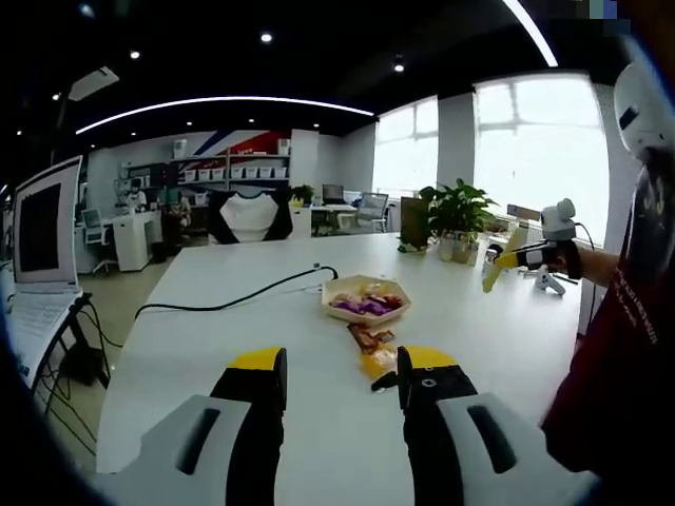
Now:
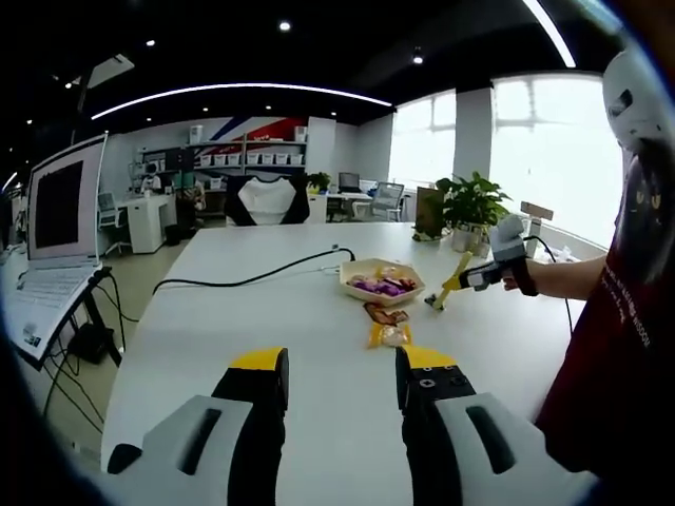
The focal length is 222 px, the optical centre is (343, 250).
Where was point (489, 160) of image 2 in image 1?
[473, 166]
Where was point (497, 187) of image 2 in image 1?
[482, 192]
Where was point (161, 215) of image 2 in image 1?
[147, 232]
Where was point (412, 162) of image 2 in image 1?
[396, 172]
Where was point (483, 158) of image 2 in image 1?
[467, 164]
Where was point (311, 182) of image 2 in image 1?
[295, 195]
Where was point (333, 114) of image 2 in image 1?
[316, 125]
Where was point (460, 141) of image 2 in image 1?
[443, 148]
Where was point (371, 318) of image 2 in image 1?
[356, 341]
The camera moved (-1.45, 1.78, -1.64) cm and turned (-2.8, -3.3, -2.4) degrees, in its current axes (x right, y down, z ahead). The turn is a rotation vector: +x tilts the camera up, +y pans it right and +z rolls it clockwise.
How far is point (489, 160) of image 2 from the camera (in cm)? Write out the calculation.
Match in image 1: (473, 166)
Lens distortion: too large to triangulate
Depth by eye ~ 207.8 cm
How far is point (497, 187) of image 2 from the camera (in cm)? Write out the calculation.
Match in image 1: (482, 192)
Lens distortion: too large to triangulate
Depth by eye ~ 80.6 cm
